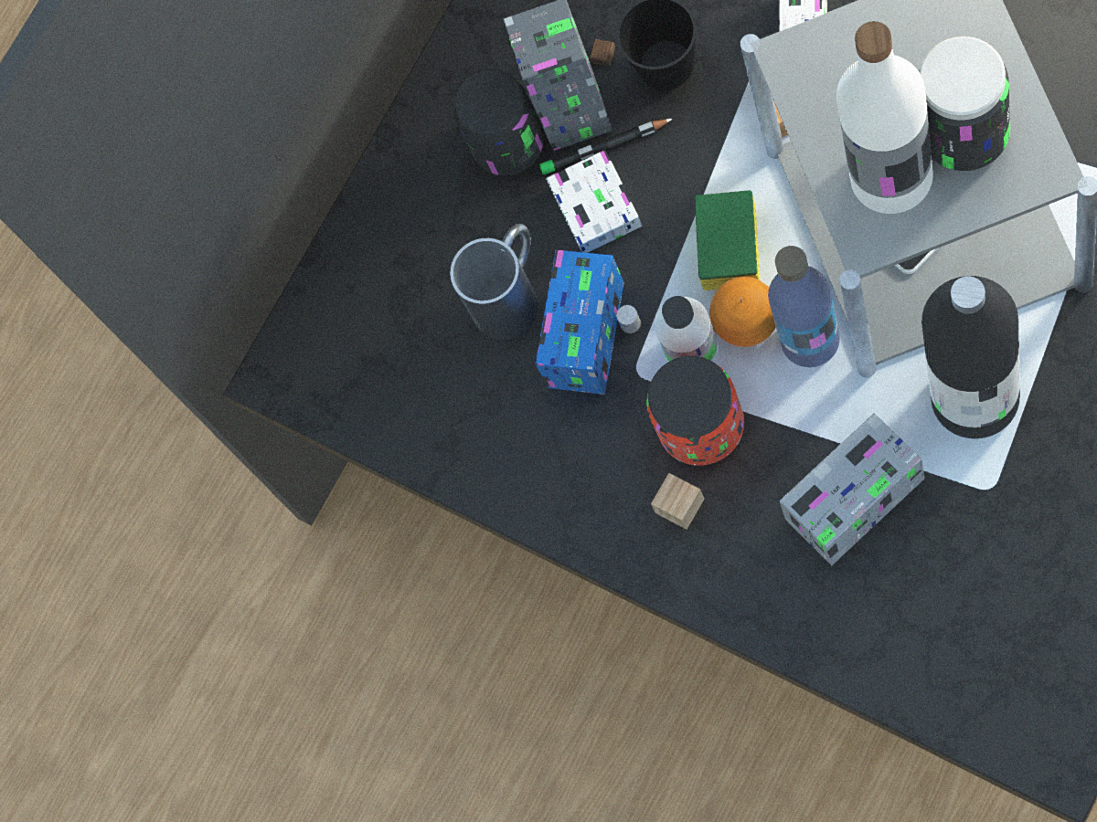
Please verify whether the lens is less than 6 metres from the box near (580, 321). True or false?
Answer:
True.
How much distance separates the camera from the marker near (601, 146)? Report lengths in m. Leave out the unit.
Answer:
2.86
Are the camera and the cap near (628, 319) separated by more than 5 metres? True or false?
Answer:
False.
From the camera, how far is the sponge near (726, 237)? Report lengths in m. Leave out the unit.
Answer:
2.77
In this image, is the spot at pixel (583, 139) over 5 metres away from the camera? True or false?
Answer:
False.
